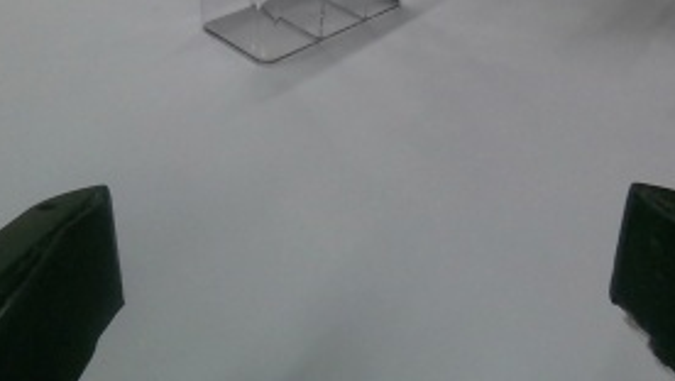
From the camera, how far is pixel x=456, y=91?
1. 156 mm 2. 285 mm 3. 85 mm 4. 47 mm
2.
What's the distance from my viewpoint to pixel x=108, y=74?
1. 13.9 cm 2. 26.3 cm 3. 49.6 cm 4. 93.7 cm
2.
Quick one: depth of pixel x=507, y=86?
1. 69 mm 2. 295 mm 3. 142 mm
2.
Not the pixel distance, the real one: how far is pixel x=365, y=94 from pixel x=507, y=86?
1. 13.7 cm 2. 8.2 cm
2.
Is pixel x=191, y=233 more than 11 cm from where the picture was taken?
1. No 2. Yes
2.
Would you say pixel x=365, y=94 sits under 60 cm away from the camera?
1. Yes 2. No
1.
